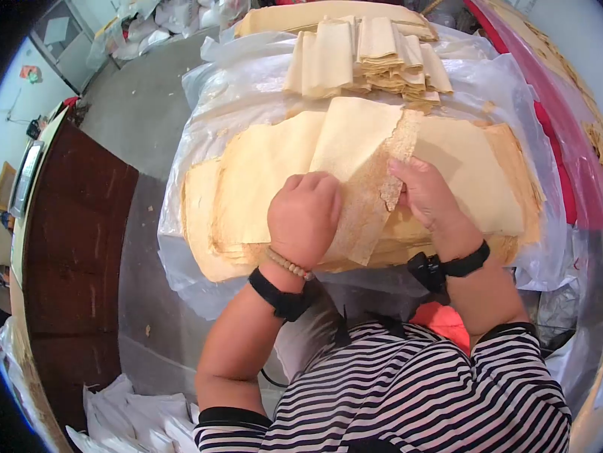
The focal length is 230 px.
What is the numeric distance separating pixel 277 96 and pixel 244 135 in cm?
16.1

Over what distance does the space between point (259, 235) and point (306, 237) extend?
0.136 metres

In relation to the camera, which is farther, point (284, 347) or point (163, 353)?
point (163, 353)

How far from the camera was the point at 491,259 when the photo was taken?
0.819ft

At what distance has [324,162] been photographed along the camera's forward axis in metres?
0.375

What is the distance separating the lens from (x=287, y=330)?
459 millimetres

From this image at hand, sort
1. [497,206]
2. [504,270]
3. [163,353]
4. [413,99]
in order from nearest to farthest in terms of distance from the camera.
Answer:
1. [504,270]
2. [497,206]
3. [413,99]
4. [163,353]

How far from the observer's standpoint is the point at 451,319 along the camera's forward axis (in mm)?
431

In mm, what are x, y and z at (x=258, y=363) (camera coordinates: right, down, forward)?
(-61, 180, 265)

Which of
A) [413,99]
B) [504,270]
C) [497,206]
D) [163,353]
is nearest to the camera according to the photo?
[504,270]

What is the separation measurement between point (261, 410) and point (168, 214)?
466 millimetres

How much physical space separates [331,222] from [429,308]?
1.353 feet

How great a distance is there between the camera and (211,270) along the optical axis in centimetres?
46.1

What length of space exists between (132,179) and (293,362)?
5.194 ft

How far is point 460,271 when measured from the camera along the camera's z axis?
27.0 centimetres

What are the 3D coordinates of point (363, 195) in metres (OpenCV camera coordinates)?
(0.095, -0.049, 0.347)

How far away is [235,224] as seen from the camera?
0.418 meters

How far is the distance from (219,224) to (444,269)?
40.1 centimetres

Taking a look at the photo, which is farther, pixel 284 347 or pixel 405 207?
pixel 284 347

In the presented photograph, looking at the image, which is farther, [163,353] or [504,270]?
[163,353]

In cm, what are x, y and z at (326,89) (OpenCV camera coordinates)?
(5.3, -32.8, 48.3)

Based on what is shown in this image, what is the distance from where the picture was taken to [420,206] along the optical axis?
0.286 m

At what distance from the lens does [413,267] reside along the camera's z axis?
1.064ft
